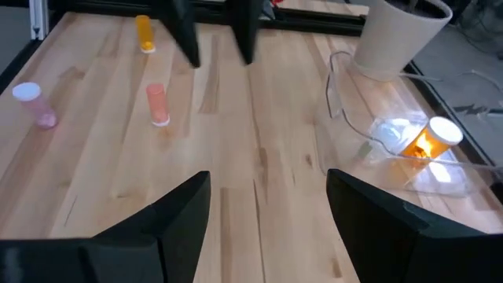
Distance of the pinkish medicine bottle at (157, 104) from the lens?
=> around 34.7 centimetres
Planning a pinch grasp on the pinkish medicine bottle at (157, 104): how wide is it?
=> around 2.5 centimetres
